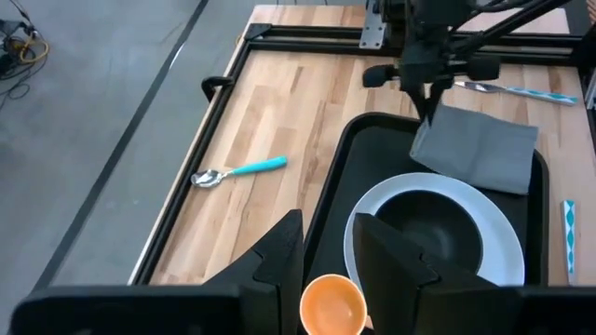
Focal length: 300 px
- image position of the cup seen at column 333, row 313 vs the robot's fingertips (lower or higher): lower
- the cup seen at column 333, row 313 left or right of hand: right
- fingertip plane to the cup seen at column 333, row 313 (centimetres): 22.0
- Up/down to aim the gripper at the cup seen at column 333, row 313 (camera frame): down
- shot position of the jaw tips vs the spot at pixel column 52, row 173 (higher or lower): lower
